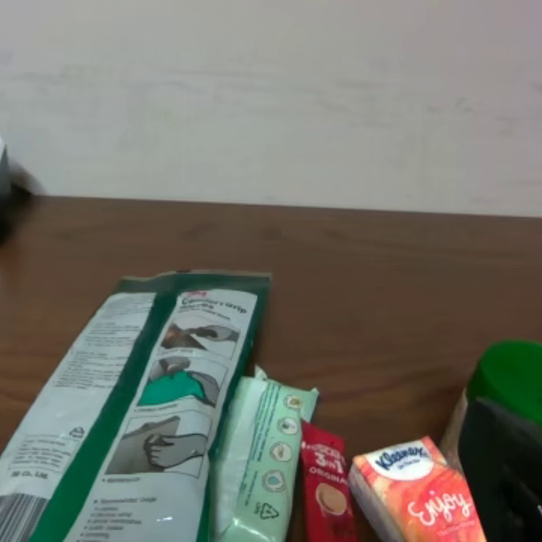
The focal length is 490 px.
How far do the fingertips need to slide left or right to match up with the red sachet (centimeters)?
7.1 cm to the right
Give the two-axis move, ignoring depth, that centers the gripper on the pale green packet seen at [255, 473]. Measure in centimeters.
2.6 cm to the right, 13.7 cm down
Along the gripper's pointing direction, how far is the fingertip plane from the red sachet (centimeters)?
13.4 cm
What's the depth of the pale green packet seen at [255, 473] in this frame (centimeters)?
26.1 cm
